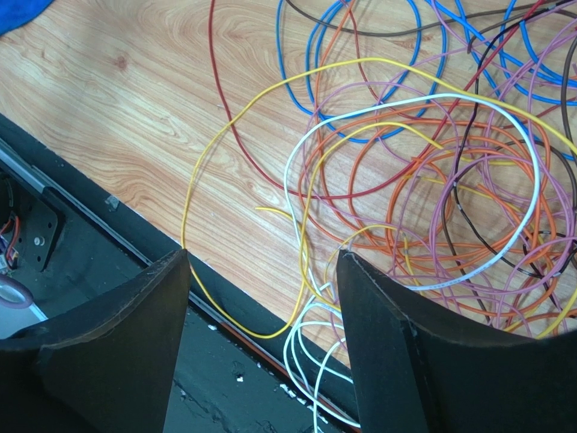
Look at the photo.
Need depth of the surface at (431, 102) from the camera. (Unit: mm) I'd say 238 millimeters.
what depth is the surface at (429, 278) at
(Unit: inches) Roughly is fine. The surface at (429, 278) sits about 9 inches away.
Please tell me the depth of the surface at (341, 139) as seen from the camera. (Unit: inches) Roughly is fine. Somewhere near 10 inches.
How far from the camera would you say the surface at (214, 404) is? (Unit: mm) Looks like 302 millimeters.
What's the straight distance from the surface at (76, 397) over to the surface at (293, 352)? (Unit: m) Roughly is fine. The distance is about 0.23 meters.
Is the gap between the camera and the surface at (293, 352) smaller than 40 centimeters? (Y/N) Y.
